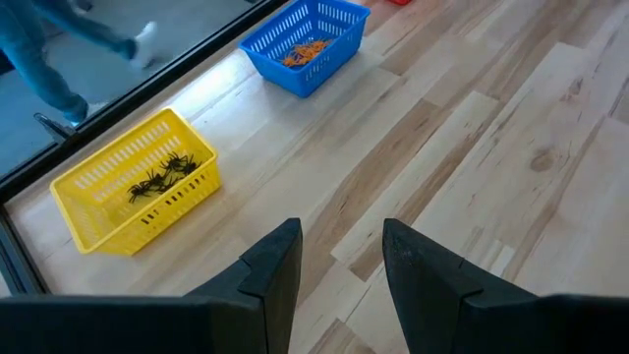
Relative to the hand, does the yellow basket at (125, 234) fall on the left or right?
left

how far is the black frame rail off the gripper centerline, left or right? Measure in millimetres. Leave out the unit. Positive means right.
-311

Give the along-axis distance from the fingertip plane to the yellow basket. Measure in millimetres. Leave out the unit.
175

How far ahead, along the approach direction, is the black frame rail from the gripper fingers? Measure in millimetres. Leave out the unit.
172

